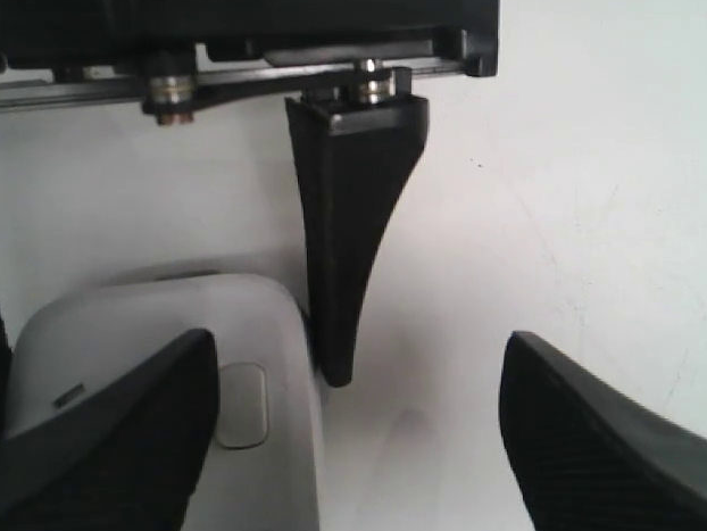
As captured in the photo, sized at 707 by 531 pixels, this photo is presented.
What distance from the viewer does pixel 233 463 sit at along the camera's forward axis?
0.126 m

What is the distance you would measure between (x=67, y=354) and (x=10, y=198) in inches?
2.79

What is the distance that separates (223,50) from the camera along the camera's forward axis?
0.337ft

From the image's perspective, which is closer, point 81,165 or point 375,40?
point 375,40

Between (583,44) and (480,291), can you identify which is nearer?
(480,291)

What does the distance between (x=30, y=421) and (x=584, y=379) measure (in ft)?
0.386

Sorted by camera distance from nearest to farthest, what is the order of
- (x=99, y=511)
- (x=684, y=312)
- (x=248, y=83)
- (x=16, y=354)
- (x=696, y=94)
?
(x=99, y=511) → (x=248, y=83) → (x=16, y=354) → (x=684, y=312) → (x=696, y=94)

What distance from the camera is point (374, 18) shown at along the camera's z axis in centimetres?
10.8

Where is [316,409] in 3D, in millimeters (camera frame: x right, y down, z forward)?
(-9, 36, 141)

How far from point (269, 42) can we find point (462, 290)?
0.300 ft

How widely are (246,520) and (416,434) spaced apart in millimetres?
50

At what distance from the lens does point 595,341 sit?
6.31 inches

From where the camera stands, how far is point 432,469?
0.150m

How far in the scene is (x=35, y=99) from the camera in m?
0.111

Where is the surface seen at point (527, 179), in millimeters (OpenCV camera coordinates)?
(55, -27, 176)

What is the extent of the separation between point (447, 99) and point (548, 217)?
52mm

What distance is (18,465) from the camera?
0.216 ft

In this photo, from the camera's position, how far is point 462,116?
18.4 cm

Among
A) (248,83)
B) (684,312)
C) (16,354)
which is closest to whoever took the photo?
(248,83)

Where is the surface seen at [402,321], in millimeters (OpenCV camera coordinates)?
(14, 16, 162)

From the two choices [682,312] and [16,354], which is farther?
[682,312]

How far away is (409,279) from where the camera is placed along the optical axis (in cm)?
16.6

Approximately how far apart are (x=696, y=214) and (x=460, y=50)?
0.328 feet
